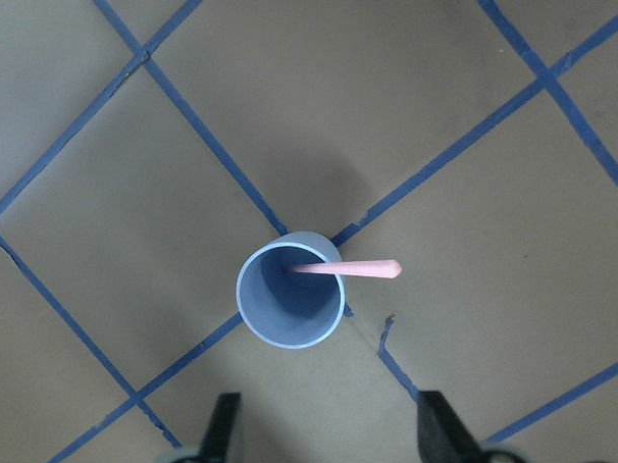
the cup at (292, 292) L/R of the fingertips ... Left
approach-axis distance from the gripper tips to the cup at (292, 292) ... 10.4 in
